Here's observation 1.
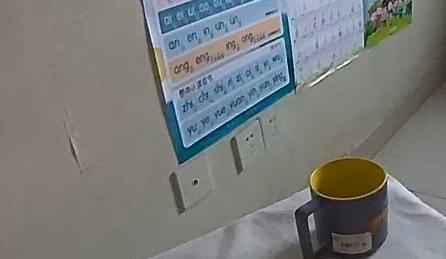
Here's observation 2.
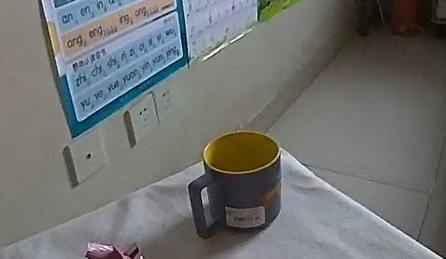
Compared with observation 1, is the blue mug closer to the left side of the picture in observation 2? yes
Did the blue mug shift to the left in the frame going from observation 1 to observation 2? yes
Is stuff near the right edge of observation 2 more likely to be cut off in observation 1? yes
